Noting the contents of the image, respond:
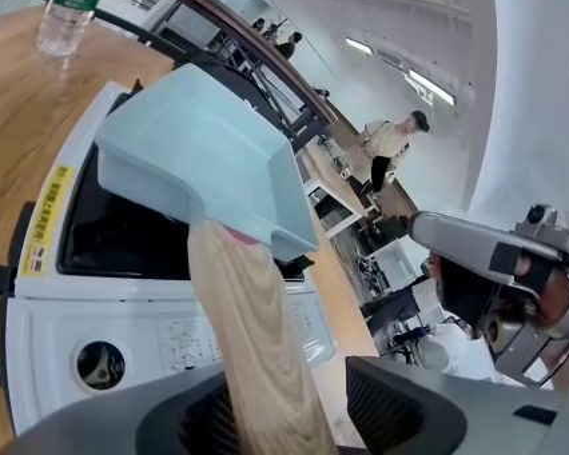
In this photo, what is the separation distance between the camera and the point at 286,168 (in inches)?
10.35

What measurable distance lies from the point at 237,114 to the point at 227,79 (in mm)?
381

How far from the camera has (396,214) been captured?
12.660 ft

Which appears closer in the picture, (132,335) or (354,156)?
(132,335)

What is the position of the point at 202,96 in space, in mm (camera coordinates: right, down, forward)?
(-95, -155, 214)

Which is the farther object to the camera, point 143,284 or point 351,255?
point 351,255

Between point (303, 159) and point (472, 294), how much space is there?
125.4 centimetres

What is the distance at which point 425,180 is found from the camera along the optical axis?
11.795 ft

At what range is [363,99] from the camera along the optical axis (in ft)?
14.338

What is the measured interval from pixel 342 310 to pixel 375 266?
3.492 meters

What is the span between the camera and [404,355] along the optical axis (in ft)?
6.970

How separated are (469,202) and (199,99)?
3925 millimetres

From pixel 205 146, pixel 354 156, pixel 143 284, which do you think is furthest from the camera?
pixel 354 156

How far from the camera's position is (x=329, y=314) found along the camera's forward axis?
369 mm

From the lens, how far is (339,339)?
1.122 ft

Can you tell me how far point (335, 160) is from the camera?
5.941 ft

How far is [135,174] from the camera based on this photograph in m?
0.098

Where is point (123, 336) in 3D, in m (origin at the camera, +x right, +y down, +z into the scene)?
(-0.082, 0.051, 0.077)

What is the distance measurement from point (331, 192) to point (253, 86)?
87.0cm

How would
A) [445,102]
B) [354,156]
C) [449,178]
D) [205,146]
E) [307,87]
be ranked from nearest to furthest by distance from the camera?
[205,146] → [307,87] → [354,156] → [445,102] → [449,178]

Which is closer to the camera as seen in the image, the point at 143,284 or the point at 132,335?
the point at 132,335

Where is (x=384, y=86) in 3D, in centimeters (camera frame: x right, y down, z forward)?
(222.9, -340.6, 405.0)

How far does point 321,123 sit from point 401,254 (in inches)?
124.09
